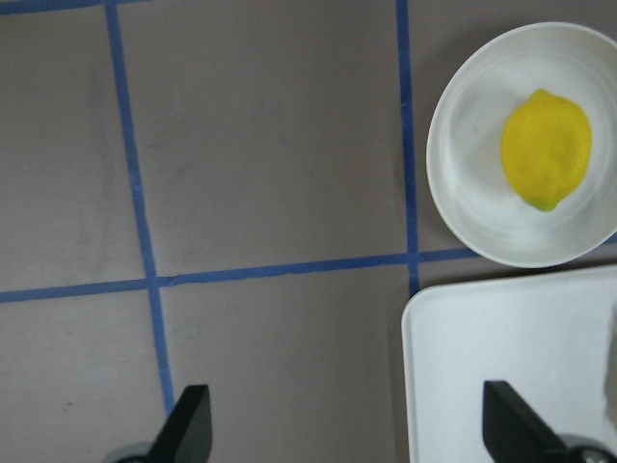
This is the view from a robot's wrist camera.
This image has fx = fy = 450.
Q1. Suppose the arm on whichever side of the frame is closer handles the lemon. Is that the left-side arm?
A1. No.

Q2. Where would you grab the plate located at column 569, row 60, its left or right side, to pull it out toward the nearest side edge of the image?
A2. Right.

